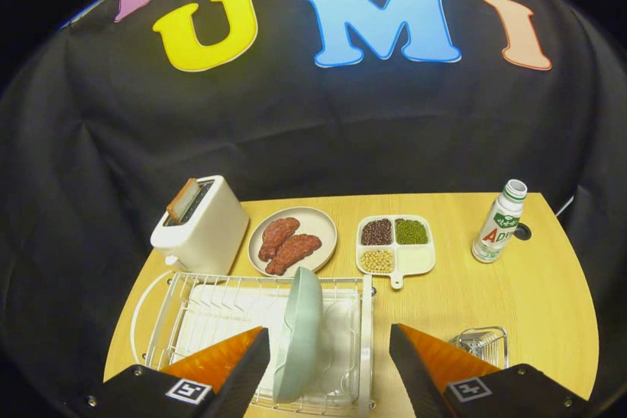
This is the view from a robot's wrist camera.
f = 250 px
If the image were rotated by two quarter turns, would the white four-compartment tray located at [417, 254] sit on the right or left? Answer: left
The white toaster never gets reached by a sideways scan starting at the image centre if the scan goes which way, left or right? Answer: right
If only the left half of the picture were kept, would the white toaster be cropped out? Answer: no
